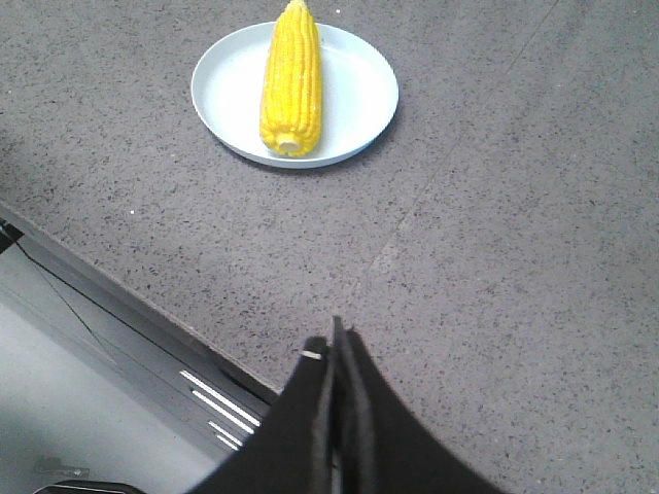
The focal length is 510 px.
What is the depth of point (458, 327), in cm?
35.7
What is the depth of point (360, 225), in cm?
39.9
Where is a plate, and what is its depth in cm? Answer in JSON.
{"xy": [360, 86], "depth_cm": 48.3}
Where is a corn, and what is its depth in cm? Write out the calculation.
Location: (291, 100)
Edges: (265, 76), (322, 79)
Apparent size = √((322 - 265)² + (79 - 76)²) = 57 px
Physical size ≈ 4.7 cm
Depth = focal length × physical size / apparent size = 510 × 4.7 / 57 = 42.1 cm
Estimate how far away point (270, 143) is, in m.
0.410
